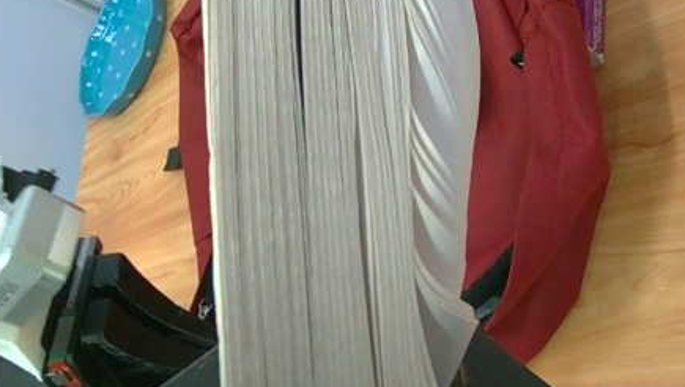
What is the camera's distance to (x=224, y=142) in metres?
0.078

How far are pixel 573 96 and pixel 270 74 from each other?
0.272 meters

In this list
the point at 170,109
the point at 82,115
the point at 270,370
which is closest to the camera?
the point at 270,370

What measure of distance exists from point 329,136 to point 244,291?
0.069 ft

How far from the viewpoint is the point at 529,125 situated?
355mm

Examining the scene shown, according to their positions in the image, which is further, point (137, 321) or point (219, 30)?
point (137, 321)

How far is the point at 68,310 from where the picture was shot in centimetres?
29.4

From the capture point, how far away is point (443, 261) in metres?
0.087

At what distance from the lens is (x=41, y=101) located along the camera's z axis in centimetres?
95.1

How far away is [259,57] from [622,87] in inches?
13.09

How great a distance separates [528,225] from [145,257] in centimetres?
51.0

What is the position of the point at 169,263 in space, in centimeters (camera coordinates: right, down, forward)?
(-17.3, 7.1, 67.9)

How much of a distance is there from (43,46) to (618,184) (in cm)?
86.6

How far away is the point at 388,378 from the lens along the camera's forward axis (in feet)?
0.253

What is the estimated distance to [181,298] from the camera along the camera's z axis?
641 mm

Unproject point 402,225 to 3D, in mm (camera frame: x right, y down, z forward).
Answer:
(7, 4, 82)

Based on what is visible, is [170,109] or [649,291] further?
[170,109]

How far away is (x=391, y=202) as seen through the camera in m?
0.082

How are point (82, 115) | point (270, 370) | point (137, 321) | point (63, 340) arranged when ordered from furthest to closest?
1. point (82, 115)
2. point (137, 321)
3. point (63, 340)
4. point (270, 370)

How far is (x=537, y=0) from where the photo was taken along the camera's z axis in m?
0.353

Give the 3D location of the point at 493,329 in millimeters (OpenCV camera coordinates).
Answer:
(71, 64, 310)

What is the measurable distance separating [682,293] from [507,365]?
25.9 centimetres

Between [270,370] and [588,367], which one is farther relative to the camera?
[588,367]
